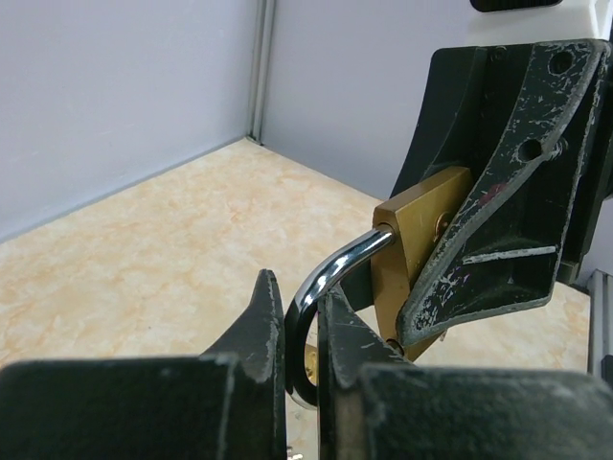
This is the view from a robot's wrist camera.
Does pixel [98, 207] appear closer to the camera than pixel [331, 114] in this picture? (yes/no)
Answer:
Yes.
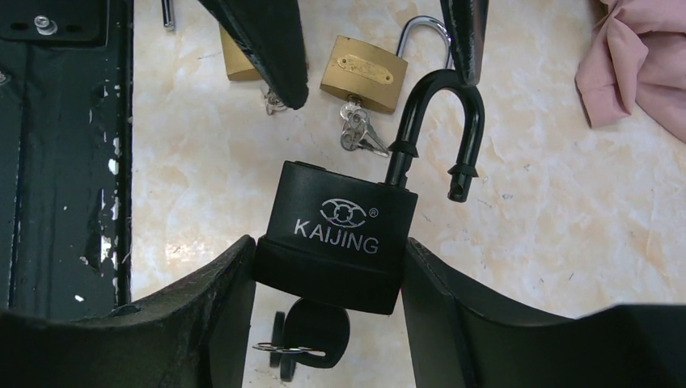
Does pixel [491, 61] appear closer to the camera than pixel [132, 101] in this picture? (yes/no)
Answer:
No.
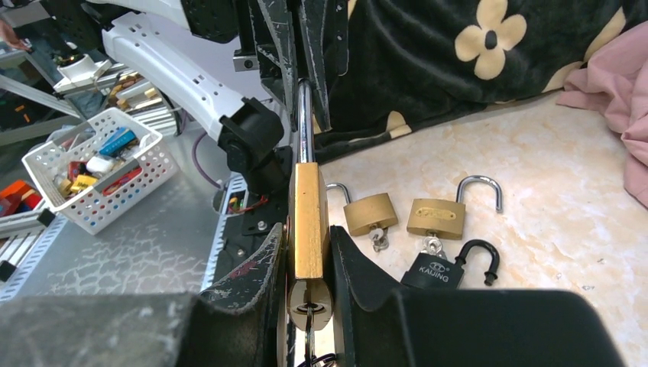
Does pixel [508, 254] appear closer to the camera than pixel [415, 31] in this picture? (yes/no)
Answer:
Yes.
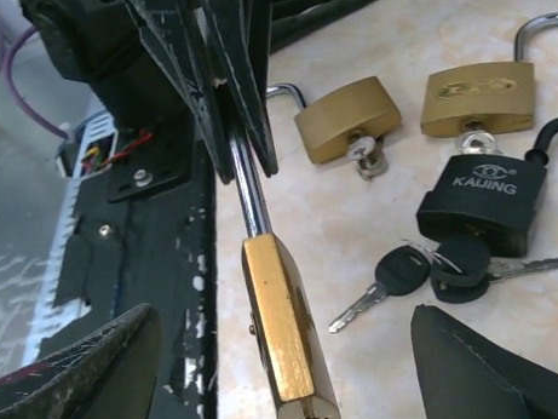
Does pixel [482, 372] appear closer to the camera than pixel [374, 233] in this picture? (yes/no)
Answer:
Yes.
